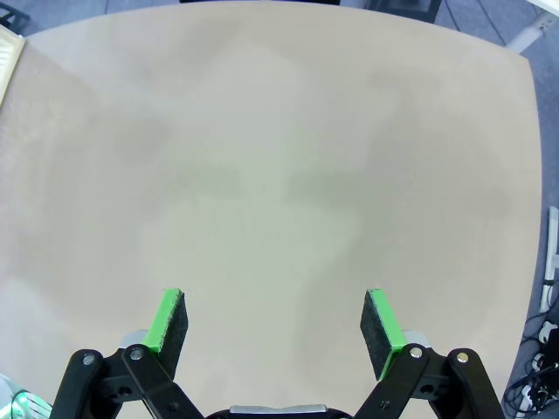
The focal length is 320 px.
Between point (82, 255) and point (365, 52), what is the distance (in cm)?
41.4

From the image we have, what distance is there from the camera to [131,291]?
0.328 meters

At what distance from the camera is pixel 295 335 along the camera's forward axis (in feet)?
1.032

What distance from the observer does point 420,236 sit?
0.310 m

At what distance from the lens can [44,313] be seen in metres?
0.338

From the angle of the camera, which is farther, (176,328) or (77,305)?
(77,305)

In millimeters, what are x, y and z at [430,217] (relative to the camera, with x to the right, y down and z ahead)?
(158, 2, 310)

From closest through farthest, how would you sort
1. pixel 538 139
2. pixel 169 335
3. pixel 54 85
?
pixel 169 335, pixel 538 139, pixel 54 85

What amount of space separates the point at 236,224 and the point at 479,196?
0.271 meters

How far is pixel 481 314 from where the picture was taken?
301mm

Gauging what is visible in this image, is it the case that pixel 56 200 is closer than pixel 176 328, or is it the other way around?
pixel 176 328

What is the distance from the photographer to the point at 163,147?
1.089 feet

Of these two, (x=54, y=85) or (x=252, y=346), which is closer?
(x=252, y=346)

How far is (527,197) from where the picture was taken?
0.302m

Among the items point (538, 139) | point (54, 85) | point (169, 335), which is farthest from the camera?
point (54, 85)

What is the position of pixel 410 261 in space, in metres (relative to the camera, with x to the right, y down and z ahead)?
(0.135, 0.047, 0.310)

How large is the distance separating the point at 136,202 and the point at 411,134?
1.025ft

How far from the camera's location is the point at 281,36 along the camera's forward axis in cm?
32.8

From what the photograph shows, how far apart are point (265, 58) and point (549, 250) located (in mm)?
1478

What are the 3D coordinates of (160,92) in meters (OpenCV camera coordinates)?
(-0.142, -0.146, 0.335)

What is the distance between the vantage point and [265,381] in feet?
1.032

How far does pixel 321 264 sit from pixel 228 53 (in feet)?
0.849

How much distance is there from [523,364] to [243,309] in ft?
5.127
